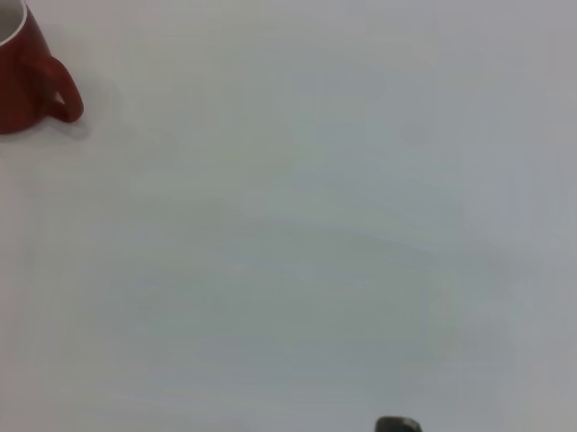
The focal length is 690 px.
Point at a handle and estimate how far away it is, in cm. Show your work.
Pixel: (68, 110)
Opposite edges: (39, 56), (72, 121)
Span in the image = sqrt((72 - 39)^2 + (121 - 56)^2) = 73 px
True span ≈ 5.9 cm
Distance from the camera = focal length * true span / span in the image = 690 * 5.9 / 73 = 55.8 cm
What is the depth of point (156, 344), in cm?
50.1
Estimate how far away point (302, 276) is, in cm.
53.4
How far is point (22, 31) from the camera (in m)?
0.510
